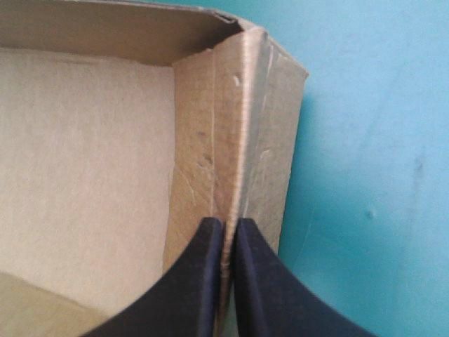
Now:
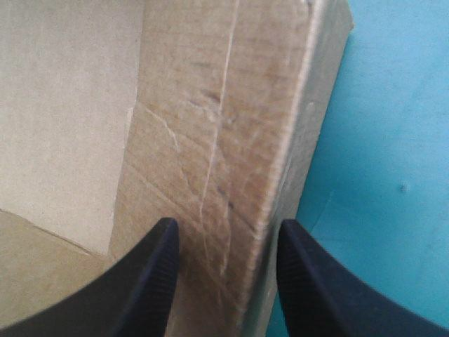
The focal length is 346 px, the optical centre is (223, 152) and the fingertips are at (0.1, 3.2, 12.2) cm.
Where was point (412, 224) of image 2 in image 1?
[382, 247]
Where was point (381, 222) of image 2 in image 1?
[354, 248]
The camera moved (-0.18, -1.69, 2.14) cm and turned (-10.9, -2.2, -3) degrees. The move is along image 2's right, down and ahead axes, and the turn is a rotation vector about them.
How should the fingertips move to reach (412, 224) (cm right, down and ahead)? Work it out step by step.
In image 1: (382, 247)
Lens distortion: small
Without the rotation = (382, 247) rotated by (10.9, 2.2, 3) degrees = (389, 188)
Shift in y = 188 - 224 = -36 px
Pixels from centre = 188 - 152 = 36 px
Depth = (focal length × move down - pixels from centre × move ahead) / shift = (346 × (-1.69) - 36 × 2.14) / (-36) = (-584.74 - 77.04) / (-36) = -661.78 / (-36) = 18.4 cm
Right of the camera ≈ 9.9 cm
Down from the camera ≈ 3.8 cm
Offset = (right, down, depth) - fingertips = (9.9, 3.8, 18.4) - (0.1, 3.2, 12.2) = (9.8, 0.6, 6.2) cm
Is that point where the fingertips would close? no
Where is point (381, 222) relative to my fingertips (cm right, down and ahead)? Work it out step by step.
In image 1: (354, 248)
Lens distortion: small
Without the rotation = (354, 248) rotated by (10.9, 2.2, 3) degrees = (361, 188)
Shift in y = 188 - 222 = -34 px
Pixels from centre = 188 - 152 = 36 px
Depth = (focal length × move down - pixels from centre × move ahead) / shift = (346 × (-1.69) - 36 × 2.14) / (-34) = (-584.74 - 77.04) / (-34) = -661.78 / (-34) = 19.5 cm
Right of the camera = (x - centre x) × depth / focal length = (381 - 223) × 19.5 / 346 = 8.9 cm
Down from the camera = (y - centre y) × depth / focal length = (222 - 152) × 19.5 / 346 = 3.9 cm
Offset = (right, down, depth) - fingertips = (8.9, 3.9, 19.5) - (0.1, 3.2, 12.2) = (8.8, 0.7, 7.3) cm
Is that point where the fingertips would close? no
